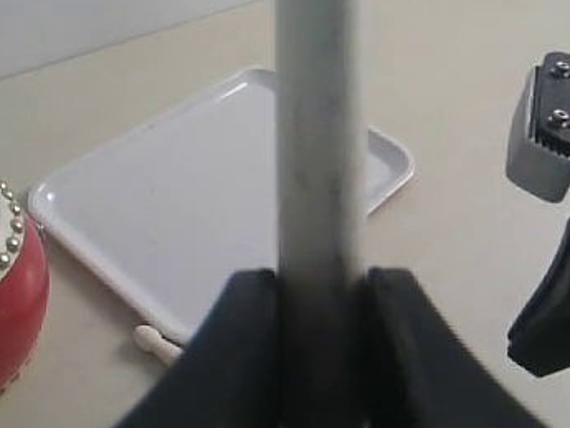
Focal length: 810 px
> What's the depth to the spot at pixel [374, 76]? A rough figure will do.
It's 75 cm away.
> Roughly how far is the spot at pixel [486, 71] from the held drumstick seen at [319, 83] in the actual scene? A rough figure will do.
Somewhere around 70 cm.
